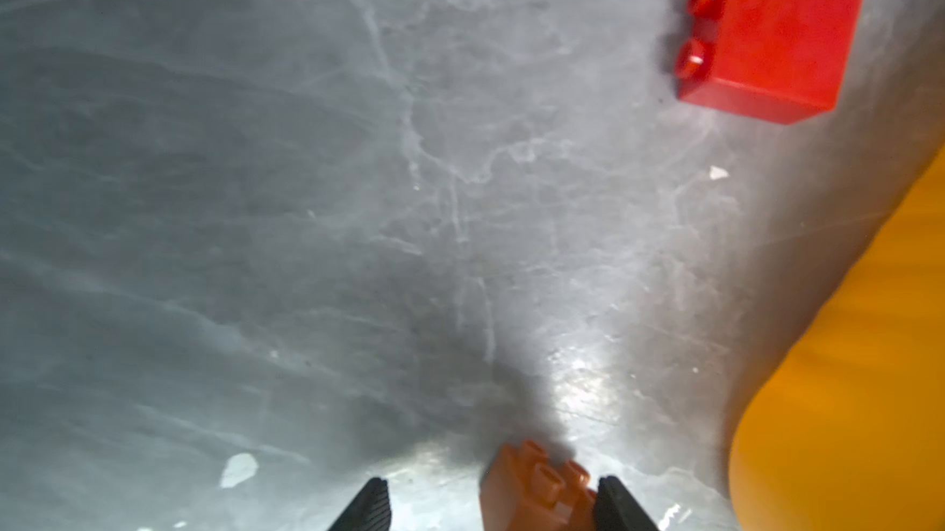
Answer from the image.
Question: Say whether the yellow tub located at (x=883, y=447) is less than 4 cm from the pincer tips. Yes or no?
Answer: no

